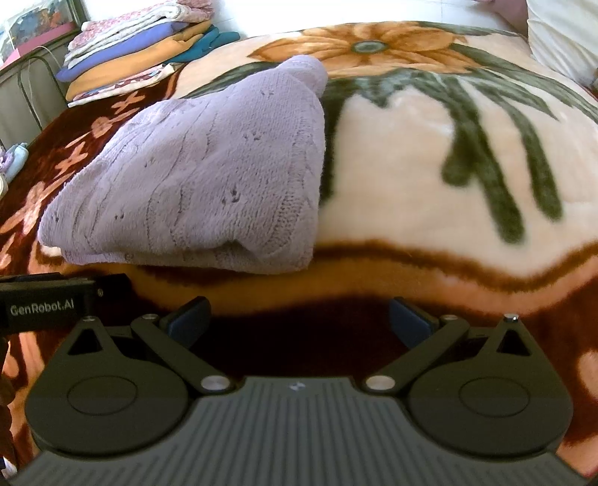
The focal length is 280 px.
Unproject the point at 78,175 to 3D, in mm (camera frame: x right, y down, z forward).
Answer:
(-187, -51, 178)

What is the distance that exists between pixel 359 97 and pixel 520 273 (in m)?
0.23

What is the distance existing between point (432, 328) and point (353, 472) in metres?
0.07

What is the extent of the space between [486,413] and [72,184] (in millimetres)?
272

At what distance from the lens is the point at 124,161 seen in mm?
191

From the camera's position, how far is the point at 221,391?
0.05 m

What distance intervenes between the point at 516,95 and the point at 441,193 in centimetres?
23.5

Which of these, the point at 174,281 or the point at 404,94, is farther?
the point at 404,94

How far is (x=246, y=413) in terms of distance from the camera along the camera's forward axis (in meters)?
0.05

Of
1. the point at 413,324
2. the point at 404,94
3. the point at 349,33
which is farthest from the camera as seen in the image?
the point at 349,33

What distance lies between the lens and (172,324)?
9.2 centimetres

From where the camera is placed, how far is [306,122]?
177 mm

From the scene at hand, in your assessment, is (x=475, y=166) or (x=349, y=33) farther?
(x=349, y=33)

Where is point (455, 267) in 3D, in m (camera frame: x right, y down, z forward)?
(0.095, 0.020, 0.151)

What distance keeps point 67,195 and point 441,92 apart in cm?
38.0

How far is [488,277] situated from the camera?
14.4 cm

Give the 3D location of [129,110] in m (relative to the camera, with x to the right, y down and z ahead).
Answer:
(-0.387, -0.285, 0.504)

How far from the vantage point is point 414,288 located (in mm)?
151

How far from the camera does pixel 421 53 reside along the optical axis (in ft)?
1.43

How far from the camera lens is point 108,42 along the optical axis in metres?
0.49

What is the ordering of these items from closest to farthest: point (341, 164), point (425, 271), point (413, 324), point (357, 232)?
point (413, 324) → point (425, 271) → point (357, 232) → point (341, 164)

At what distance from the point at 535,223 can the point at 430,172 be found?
0.09m

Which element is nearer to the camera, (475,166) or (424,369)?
(424,369)
